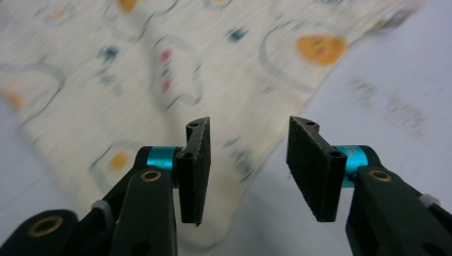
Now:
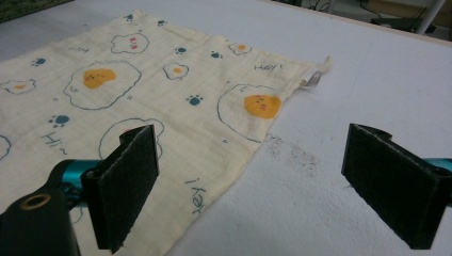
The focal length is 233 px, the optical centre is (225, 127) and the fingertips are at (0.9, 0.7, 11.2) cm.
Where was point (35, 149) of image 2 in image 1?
[87, 89]
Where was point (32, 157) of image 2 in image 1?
[86, 97]
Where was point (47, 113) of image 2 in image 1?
[93, 45]
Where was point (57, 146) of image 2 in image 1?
[111, 86]
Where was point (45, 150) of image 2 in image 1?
[98, 91]
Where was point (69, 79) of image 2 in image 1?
[108, 3]
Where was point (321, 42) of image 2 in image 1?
out of view
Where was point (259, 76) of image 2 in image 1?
[321, 11]
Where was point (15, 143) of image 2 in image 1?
[65, 81]
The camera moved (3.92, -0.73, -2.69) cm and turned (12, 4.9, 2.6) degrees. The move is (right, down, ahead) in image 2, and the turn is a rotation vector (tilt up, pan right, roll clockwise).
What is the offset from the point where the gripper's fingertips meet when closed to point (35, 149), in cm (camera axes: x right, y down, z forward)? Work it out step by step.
In image 1: (87, 89)
Lens distortion: small
Without the rotation = (87, 89) rotated by (-12, -4.9, -2.6) degrees = (60, 144)
Parallax in x = 60 - 35 = 25 px
Pixels from centre = 60 - 225 = -165 px
Depth = (focal length * move right - pixels from centre * move ahead) / parallax = (233 * 3.92 - (-165) * (-2.69)) / 25 = (913.36 - 443.85) / 25 = 469.51 / 25 = 18.8 cm
Right of the camera ≈ -15.5 cm
Down from the camera ≈ 1.8 cm
Offset = (right, down, depth) - fingertips = (-15.5, 1.8, 18.8) - (0.9, 0.7, 11.2) = (-16.4, 1.1, 7.6) cm
Between the fingers? no
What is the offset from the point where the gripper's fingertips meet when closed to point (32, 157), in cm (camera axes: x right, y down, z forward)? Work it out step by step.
In image 1: (86, 97)
Lens distortion: small
Without the rotation = (86, 97) rotated by (-12, -4.9, -2.6) degrees = (58, 153)
Parallax in x = 58 - 32 = 26 px
Pixels from centre = 58 - 225 = -167 px
Depth = (focal length * move right - pixels from centre * move ahead) / parallax = (233 * 3.92 - (-167) * (-2.69)) / 26 = (913.36 - 449.23) / 26 = 464.13 / 26 = 17.9 cm
Right of the camera ≈ -15.1 cm
Down from the camera ≈ 2.3 cm
Offset = (right, down, depth) - fingertips = (-15.1, 2.3, 17.9) - (0.9, 0.7, 11.2) = (-16.0, 1.6, 6.7) cm
Between the fingers? no
